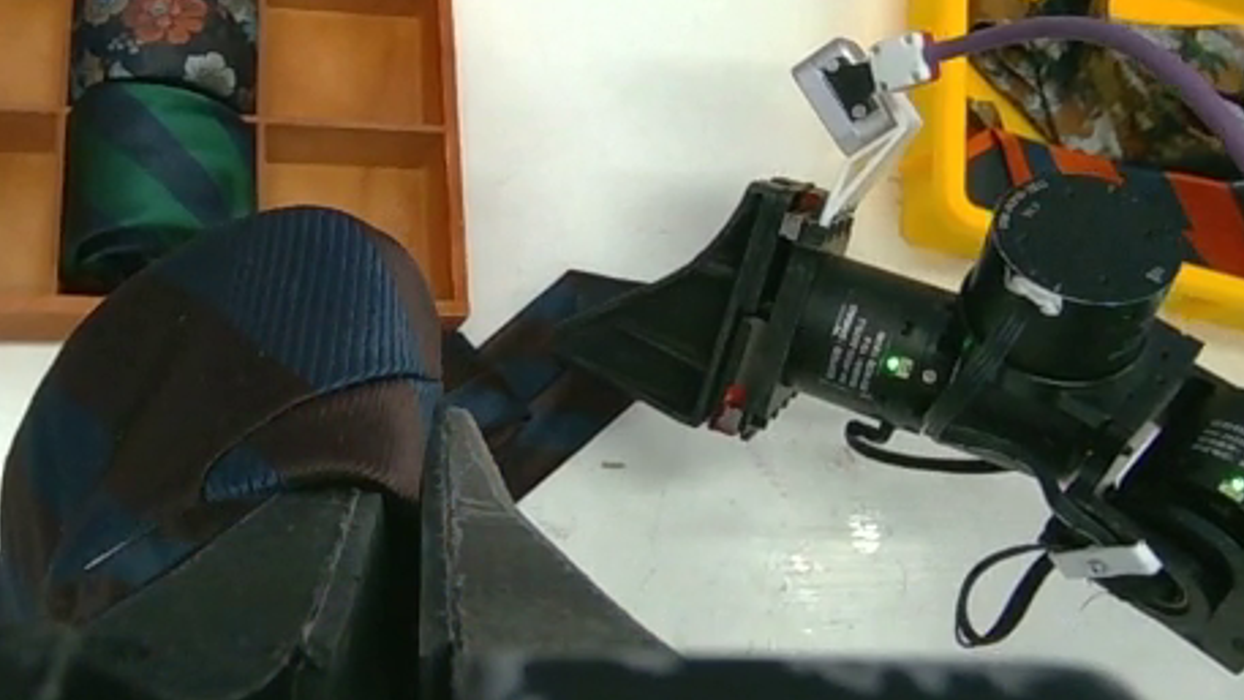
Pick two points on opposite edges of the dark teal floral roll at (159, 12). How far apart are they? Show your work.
Actual span ~ 7.4 cm
Endpoints: (76, 7), (255, 19)
Span in the image = sqrt((255 - 76)**2 + (19 - 7)**2) = 179 px
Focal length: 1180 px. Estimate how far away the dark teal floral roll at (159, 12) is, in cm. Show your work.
Depth = focal length * actual span / span in the image = 1180 * 7.4 / 179 = 48.8 cm
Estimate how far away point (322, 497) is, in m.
0.106
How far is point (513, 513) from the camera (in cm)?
10.4
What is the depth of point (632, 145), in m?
0.616
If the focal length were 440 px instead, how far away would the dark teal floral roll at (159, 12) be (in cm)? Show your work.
Depth = focal length * actual span / span in the image = 440 * 7.4 / 179 = 18.2 cm
